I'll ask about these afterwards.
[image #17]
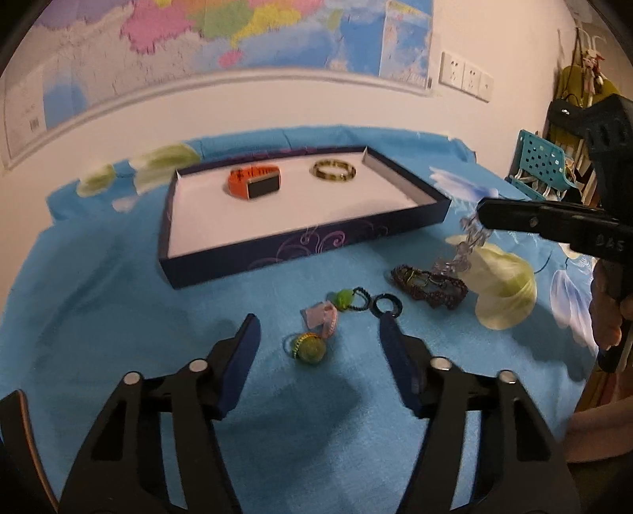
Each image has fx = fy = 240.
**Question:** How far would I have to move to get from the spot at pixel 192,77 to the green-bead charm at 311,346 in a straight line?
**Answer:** roughly 39.3 cm

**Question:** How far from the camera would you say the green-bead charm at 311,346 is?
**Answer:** roughly 13.5 cm

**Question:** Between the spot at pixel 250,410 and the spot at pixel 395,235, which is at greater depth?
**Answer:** the spot at pixel 395,235

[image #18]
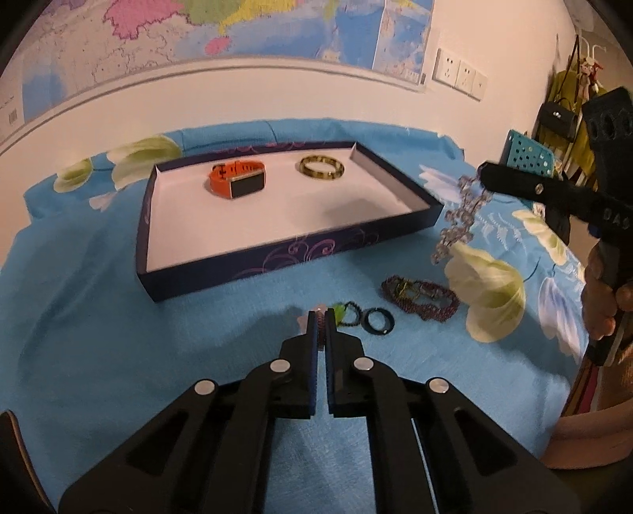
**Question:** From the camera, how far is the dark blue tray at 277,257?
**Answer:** roughly 17.6 cm

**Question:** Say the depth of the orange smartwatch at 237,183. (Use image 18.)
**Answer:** roughly 23.2 cm

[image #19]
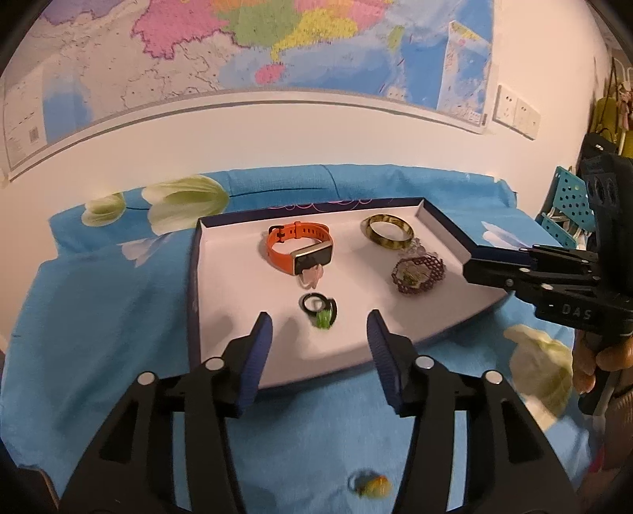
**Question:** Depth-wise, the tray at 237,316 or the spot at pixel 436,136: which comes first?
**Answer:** the tray at 237,316

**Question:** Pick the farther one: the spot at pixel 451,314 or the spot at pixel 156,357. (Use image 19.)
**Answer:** the spot at pixel 451,314

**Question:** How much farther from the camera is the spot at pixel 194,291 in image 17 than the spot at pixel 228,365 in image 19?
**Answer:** 9.2 cm

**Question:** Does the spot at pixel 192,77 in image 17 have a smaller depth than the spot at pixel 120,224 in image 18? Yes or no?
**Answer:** no

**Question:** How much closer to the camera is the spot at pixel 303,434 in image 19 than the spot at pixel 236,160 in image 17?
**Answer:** 17.5 cm

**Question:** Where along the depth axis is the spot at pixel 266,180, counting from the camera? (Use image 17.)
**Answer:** roughly 26.1 cm

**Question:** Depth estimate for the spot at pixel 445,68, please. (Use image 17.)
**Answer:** roughly 38.5 cm

